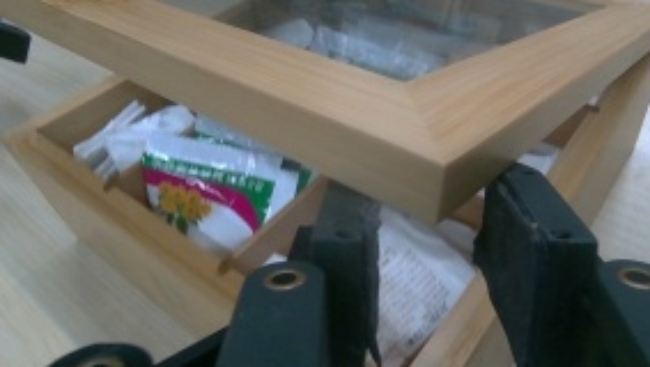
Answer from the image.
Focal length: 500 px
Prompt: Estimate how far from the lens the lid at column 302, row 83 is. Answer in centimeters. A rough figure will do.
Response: 9 cm.

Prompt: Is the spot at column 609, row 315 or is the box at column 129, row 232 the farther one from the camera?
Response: The box at column 129, row 232.

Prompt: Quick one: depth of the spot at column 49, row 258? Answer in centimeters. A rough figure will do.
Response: 29 cm.

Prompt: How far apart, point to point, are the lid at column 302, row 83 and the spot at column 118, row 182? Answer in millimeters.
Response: 153 mm.

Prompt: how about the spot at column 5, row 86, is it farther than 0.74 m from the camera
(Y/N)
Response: N.

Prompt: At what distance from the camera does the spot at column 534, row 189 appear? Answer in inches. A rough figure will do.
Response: 3 in.

